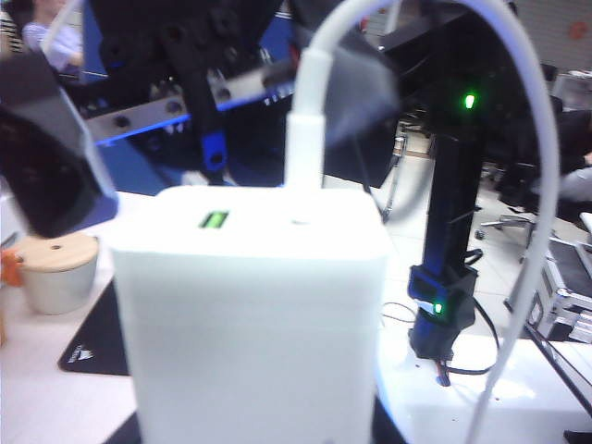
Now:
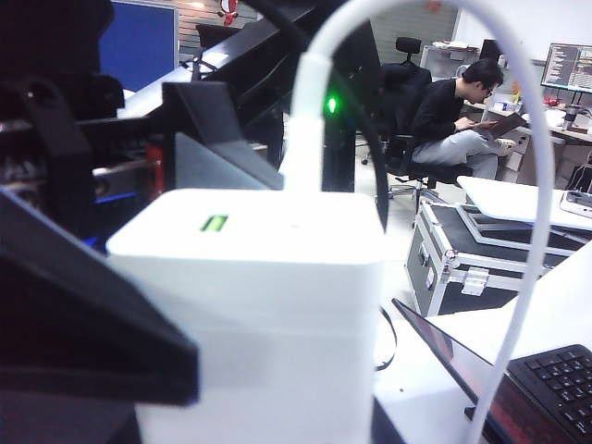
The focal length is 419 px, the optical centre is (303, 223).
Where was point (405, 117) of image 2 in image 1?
[529, 146]
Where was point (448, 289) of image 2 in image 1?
[553, 330]
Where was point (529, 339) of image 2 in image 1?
out of view
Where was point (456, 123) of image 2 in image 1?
[586, 157]
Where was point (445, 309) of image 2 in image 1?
hidden
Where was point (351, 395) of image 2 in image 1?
moved
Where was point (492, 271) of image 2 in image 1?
out of view
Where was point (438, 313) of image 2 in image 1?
hidden
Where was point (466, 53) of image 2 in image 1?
out of view
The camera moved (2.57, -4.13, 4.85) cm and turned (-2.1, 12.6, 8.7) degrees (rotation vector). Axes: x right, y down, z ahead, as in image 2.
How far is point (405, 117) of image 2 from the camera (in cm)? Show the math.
Match in image 1: (529, 146)
Lens distortion: small
Without the rotation = (529, 146) rotated by (2.1, -12.6, -8.7) degrees = (409, 113)
Parallax in x = 409 - 405 = 4 px, too small to triangulate
Depth ≈ 269.0 cm
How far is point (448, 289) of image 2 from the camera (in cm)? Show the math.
Match in image 1: (553, 330)
Lens distortion: small
Without the rotation = (553, 330) rotated by (2.1, -12.6, -8.7) degrees = (450, 276)
Parallax in y = 276 - 289 = -13 px
Pixels from centre = 276 - 223 = 53 px
Depth = (focal length · move down - pixels from centre · move ahead) / parallax = (419 · (-4.13) - 53 · 4.85) / (-13) = (-1730.47 - 257.05) / (-13) = -1987.52 / (-13) = 152.9 cm
